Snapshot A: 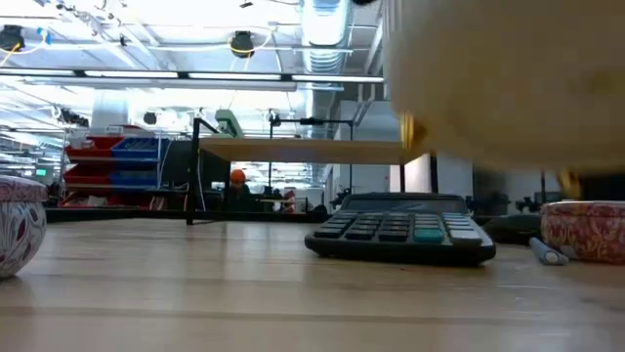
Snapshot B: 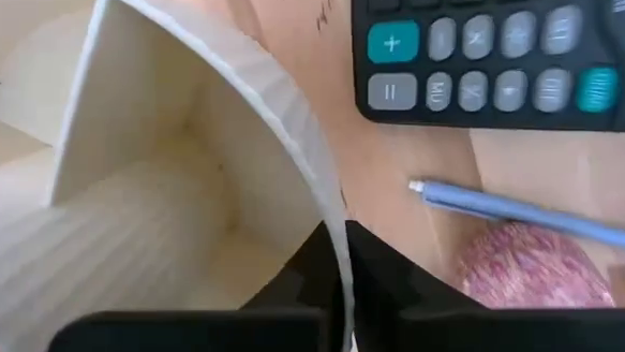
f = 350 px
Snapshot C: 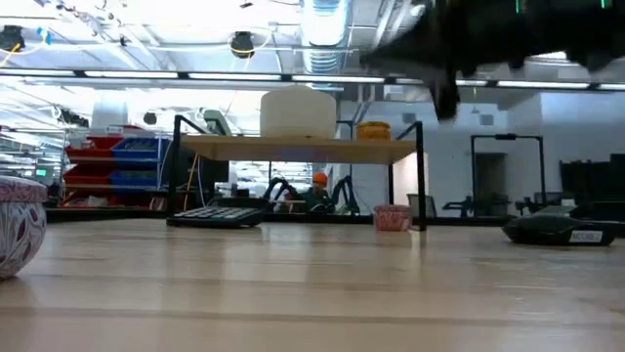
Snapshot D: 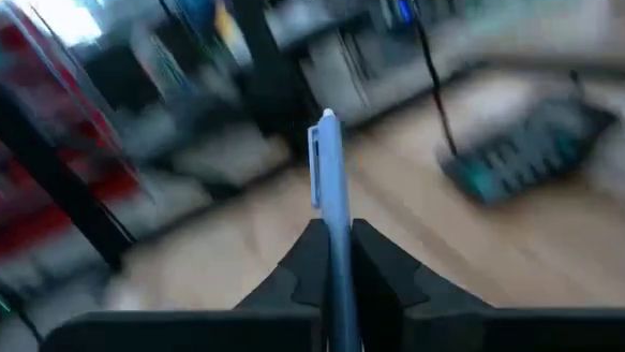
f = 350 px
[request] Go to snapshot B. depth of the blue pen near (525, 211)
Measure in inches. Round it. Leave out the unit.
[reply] 7
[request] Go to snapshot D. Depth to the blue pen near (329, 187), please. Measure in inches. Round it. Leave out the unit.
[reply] 4
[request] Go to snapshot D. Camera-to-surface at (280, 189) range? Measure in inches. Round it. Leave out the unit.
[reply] 27
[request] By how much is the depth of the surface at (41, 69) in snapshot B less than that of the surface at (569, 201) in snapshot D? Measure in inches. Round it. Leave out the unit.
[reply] 5
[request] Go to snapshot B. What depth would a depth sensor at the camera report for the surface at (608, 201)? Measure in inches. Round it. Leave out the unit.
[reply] 7
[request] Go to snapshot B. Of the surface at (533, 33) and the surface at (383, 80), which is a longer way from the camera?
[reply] surface at (383, 80)
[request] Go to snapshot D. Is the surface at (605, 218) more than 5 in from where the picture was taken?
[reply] Yes
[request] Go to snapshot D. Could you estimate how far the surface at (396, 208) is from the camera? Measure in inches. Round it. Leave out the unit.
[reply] 17
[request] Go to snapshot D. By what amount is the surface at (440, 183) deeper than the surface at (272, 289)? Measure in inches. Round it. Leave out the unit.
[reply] 15
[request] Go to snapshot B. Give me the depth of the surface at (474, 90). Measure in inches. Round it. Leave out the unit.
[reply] 6
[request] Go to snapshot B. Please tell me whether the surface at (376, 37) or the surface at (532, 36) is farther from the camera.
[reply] surface at (376, 37)
